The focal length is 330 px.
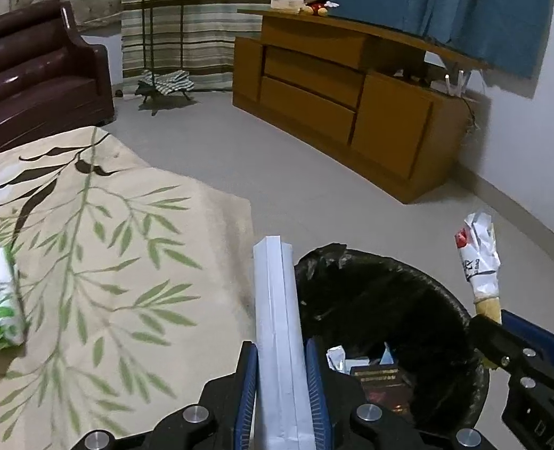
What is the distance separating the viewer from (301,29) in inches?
53.24

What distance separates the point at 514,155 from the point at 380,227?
874 mm

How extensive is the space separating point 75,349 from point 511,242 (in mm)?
1647

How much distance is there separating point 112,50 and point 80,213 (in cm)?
256.8

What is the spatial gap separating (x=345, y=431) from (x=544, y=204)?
5.759ft

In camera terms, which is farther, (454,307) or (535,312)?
(535,312)

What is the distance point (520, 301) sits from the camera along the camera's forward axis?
97.3 cm

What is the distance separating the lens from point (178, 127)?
5.962 ft

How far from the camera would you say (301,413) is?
9.7cm

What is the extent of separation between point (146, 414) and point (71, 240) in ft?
0.451

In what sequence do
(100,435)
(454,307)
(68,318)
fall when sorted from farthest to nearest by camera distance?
(454,307) > (68,318) > (100,435)

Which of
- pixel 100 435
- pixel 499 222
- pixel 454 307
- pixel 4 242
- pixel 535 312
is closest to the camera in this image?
pixel 100 435

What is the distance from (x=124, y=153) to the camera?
1.282 feet

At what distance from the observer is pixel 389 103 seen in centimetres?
120.5

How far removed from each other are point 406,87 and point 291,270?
1.217 metres

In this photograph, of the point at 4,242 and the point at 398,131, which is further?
the point at 398,131

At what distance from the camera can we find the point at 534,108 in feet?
3.675

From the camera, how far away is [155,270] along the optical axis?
178 mm

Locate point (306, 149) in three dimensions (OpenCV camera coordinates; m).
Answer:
(0.147, -0.392, 1.657)

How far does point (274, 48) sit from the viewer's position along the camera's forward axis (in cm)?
158.6

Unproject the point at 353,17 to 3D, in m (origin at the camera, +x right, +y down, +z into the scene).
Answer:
(0.430, -1.221, 1.589)

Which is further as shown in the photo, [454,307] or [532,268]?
[532,268]

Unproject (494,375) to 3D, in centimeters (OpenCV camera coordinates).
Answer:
(63.7, 41.3, 72.0)
